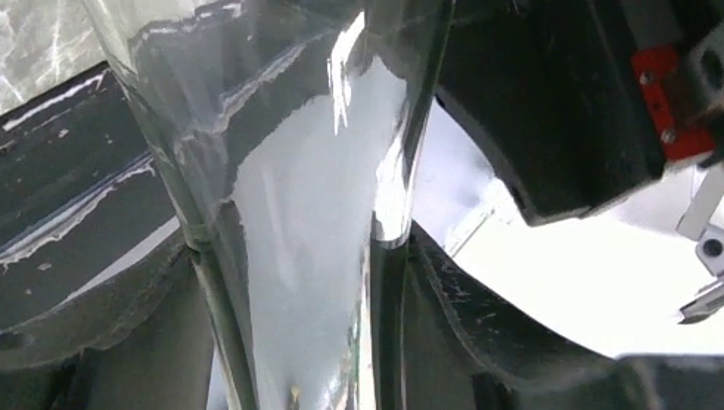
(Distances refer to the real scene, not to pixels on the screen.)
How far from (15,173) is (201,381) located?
0.771 ft

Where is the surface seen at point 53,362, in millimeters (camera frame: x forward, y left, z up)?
(61, 30, -15)

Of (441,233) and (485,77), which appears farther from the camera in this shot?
(441,233)

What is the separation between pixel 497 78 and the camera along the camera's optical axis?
148 millimetres

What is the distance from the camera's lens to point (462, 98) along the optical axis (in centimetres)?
14.6

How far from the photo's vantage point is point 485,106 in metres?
0.15

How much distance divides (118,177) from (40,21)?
0.10 meters

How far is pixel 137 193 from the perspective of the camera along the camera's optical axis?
36.5cm

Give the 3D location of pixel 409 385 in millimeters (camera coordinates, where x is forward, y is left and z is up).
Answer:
(103, -7, -28)

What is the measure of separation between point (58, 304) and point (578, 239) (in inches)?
30.95

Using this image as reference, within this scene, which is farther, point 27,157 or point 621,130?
point 27,157

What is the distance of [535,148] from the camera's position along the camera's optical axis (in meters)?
0.15

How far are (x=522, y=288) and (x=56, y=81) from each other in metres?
0.78

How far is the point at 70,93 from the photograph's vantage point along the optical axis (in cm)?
30.2

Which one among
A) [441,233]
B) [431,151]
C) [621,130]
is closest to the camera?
[621,130]

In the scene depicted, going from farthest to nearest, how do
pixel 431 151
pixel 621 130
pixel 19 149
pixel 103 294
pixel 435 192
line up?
pixel 435 192 → pixel 431 151 → pixel 19 149 → pixel 621 130 → pixel 103 294

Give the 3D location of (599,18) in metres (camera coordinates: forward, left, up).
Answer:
(0.111, -0.042, 0.033)

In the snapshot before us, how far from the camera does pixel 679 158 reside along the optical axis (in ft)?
0.35

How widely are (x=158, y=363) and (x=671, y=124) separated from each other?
90mm

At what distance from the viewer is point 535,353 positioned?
0.07 m

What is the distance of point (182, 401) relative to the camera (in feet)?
0.33

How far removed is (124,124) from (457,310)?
291 millimetres
